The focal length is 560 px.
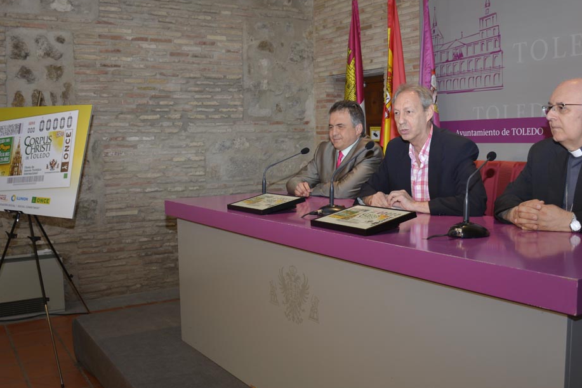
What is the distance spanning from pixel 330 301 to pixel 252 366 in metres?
0.70

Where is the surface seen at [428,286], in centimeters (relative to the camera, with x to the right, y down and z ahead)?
(40, 27, 162)

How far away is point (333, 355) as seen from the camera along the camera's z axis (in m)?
2.01

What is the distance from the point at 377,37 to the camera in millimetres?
5268

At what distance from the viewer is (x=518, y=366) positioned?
54.2 inches

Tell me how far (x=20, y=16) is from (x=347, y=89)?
2903 millimetres

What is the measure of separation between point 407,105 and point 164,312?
2.11 meters

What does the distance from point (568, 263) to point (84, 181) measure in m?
4.42

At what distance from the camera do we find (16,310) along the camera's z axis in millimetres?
4486

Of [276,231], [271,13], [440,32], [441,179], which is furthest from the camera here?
[271,13]

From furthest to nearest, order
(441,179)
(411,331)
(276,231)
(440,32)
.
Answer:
(440,32) → (441,179) → (276,231) → (411,331)

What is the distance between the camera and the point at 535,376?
4.38 feet

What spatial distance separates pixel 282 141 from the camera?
597 centimetres

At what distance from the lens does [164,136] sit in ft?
17.4

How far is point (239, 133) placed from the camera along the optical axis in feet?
18.7

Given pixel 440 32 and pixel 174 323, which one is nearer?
pixel 174 323

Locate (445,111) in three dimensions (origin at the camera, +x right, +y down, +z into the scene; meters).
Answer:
(1.30, -0.69, 4.60)

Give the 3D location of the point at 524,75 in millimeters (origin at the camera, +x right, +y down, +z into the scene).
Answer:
(1663, -840, 3890)

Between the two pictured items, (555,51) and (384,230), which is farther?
(555,51)

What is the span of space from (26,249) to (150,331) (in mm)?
2013

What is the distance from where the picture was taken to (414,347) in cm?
167

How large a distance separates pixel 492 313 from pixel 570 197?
45.9 inches

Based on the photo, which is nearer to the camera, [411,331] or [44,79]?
[411,331]
